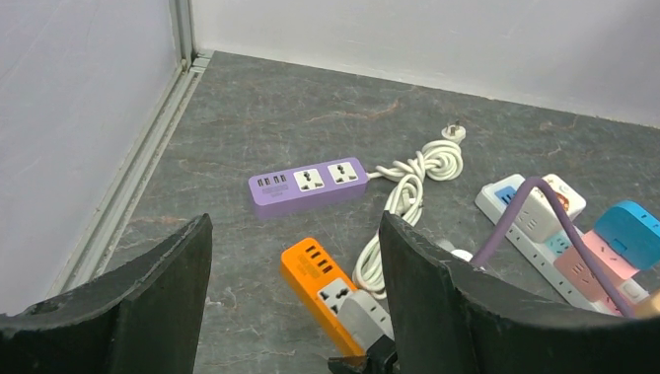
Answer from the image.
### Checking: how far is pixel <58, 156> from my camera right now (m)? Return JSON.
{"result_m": 0.458}

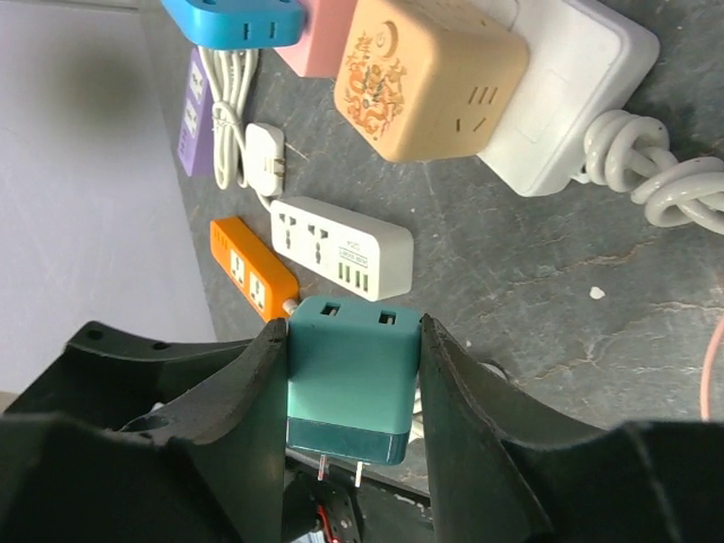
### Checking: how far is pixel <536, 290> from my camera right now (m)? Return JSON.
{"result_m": 0.267}

